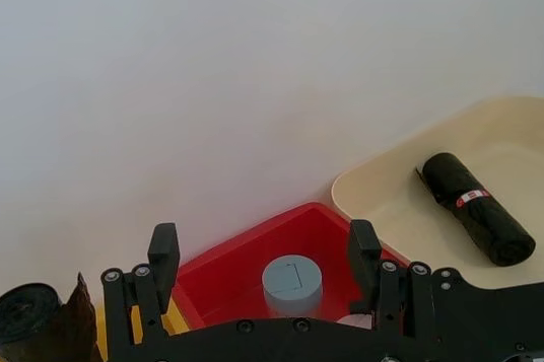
the garbage bag aperture needed (mm): 43
max dimension of the garbage bag (mm): 163
more remote of the red bin and the tall black roll: red bin
